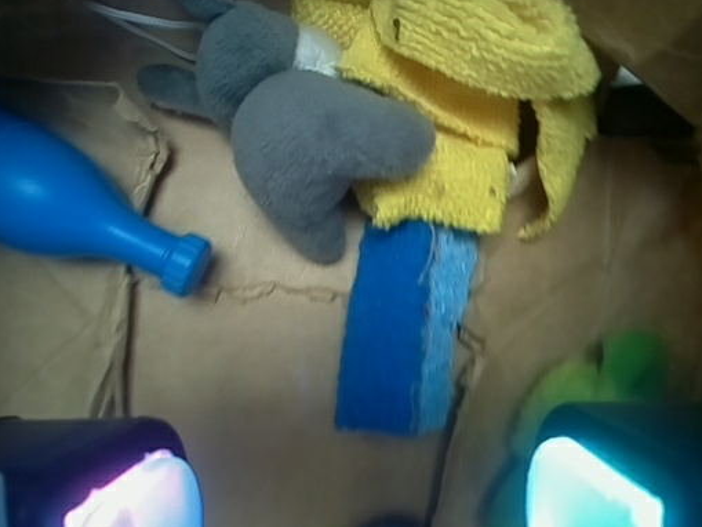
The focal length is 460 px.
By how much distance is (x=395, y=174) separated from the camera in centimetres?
9.9

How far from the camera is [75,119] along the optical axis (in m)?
0.133

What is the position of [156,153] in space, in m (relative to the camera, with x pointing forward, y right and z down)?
(0.135, -0.058, -0.033)

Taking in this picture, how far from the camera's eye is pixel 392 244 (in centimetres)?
12.5

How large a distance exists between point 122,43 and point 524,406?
0.168 metres

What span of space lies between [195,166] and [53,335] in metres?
0.068

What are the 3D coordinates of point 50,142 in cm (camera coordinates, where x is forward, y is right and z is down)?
(11.5, -7.8, -3.2)

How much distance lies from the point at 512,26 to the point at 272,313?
99mm

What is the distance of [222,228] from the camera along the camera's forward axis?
140mm

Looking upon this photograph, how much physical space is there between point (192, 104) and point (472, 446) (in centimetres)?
13.8

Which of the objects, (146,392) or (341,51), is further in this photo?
(146,392)

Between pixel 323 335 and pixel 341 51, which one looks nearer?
pixel 341 51

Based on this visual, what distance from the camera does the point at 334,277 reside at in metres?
0.143

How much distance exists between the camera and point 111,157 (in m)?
0.134

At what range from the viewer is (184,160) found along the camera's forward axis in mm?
139

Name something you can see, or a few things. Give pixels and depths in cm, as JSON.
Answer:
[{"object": "dark blue pin-shaped bottle", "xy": [51, 199], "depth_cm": 11.1}, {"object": "yellow cloth", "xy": [480, 62], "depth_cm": 9.7}, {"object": "flat blue sponge", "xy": [404, 330], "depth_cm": 11.9}, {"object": "green plush", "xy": [606, 377], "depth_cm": 13.0}, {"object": "grey plush", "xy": [302, 123], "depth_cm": 10.0}]

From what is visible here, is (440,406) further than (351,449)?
No

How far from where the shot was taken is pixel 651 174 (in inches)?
5.75
